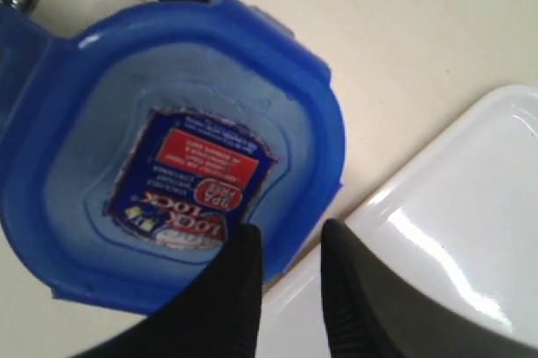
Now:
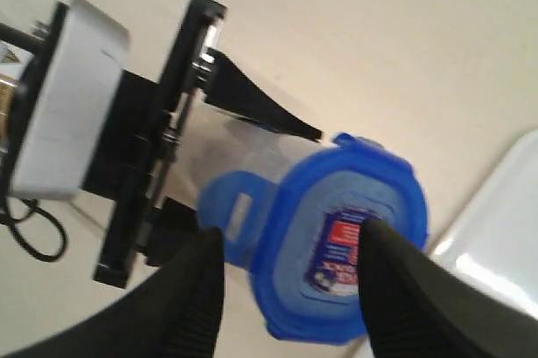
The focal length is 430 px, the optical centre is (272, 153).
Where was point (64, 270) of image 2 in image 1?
out of view
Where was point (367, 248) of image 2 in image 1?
on the gripper
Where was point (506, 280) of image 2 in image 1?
[433, 246]
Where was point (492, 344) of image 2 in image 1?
on the gripper
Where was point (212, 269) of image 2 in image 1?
on the gripper
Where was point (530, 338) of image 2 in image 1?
on the gripper
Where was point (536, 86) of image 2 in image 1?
[523, 33]
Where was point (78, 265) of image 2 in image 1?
out of view
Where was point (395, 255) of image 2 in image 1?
on the gripper
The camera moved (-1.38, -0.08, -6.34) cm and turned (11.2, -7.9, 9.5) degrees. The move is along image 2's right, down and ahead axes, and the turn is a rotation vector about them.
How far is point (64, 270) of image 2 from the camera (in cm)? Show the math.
Match in image 1: out of view, so can't triangulate
Depth by eye ≈ 35.7 cm
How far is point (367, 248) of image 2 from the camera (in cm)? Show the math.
Match in image 1: it moves with the camera, so can't triangulate
Depth by eye ≈ 10.5 cm
